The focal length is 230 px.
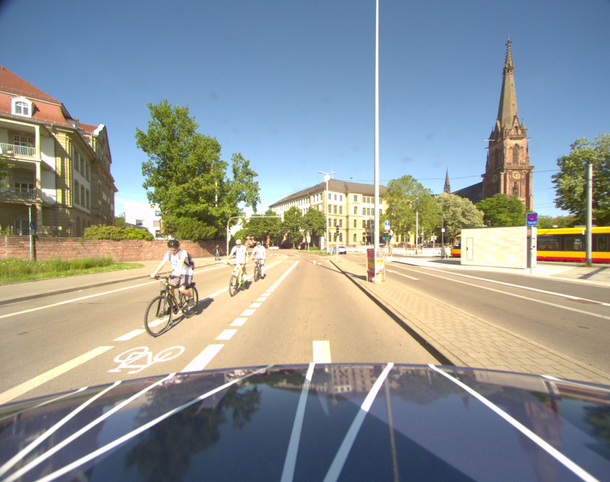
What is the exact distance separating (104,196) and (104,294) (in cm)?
4669

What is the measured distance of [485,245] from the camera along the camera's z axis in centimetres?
1607

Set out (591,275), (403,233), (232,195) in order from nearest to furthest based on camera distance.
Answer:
(591,275) → (232,195) → (403,233)

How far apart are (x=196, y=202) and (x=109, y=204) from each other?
32262 mm

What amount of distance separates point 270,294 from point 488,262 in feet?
52.9

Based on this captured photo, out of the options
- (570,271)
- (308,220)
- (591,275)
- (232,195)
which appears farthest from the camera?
(308,220)

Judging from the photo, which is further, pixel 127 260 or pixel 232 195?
pixel 232 195

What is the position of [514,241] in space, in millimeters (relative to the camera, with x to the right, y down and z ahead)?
(13791, 9, 14714)

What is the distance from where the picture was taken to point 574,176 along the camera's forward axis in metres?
41.6

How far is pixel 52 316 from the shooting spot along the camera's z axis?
6358mm

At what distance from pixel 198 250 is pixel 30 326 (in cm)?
2583

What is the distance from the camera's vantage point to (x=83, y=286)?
10416 millimetres

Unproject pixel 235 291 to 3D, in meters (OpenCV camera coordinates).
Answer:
(-2.28, 1.68, 7.72)

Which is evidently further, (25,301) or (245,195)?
(245,195)

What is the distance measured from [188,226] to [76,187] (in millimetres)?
17308

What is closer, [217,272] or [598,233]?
[217,272]

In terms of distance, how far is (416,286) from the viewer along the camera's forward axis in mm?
9200

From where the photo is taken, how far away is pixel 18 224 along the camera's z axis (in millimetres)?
27075

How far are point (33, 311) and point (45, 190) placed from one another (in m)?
31.3

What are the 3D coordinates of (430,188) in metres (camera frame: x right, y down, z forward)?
(33.23, -13.69, 60.16)

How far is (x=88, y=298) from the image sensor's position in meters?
8.59

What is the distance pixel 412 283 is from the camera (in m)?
9.88

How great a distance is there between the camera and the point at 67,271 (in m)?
13.6
